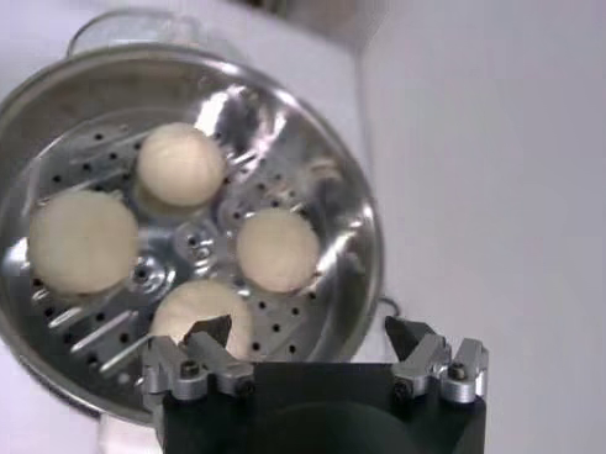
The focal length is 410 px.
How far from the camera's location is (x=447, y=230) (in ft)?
1.708

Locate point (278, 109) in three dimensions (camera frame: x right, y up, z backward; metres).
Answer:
(-0.024, 0.112, -0.383)

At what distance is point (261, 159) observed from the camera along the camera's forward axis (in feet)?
1.364

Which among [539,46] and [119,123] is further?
[539,46]

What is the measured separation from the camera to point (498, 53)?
50.1cm

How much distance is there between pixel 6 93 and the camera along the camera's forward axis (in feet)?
1.592

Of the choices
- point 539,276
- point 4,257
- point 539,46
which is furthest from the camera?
point 539,46

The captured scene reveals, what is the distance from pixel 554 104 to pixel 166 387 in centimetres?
44.9

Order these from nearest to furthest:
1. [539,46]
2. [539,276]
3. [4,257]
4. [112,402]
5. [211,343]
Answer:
[211,343], [112,402], [4,257], [539,276], [539,46]

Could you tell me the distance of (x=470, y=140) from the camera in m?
0.513

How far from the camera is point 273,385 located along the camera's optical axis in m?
0.151

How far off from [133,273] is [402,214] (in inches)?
16.20

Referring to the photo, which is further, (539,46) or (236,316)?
(539,46)

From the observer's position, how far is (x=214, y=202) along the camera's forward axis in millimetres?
371

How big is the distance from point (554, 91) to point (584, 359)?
0.263m

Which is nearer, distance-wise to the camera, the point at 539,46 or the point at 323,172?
the point at 323,172

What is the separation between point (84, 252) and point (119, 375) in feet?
0.300

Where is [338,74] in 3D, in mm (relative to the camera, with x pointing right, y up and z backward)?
(69, 296, -787)

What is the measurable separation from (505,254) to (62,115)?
442 mm

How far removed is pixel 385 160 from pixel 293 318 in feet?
1.310

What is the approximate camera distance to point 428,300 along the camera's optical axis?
52.4 centimetres

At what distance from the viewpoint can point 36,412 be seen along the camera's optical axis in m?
0.365

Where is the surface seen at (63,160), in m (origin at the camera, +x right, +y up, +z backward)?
(-0.199, 0.055, -0.328)
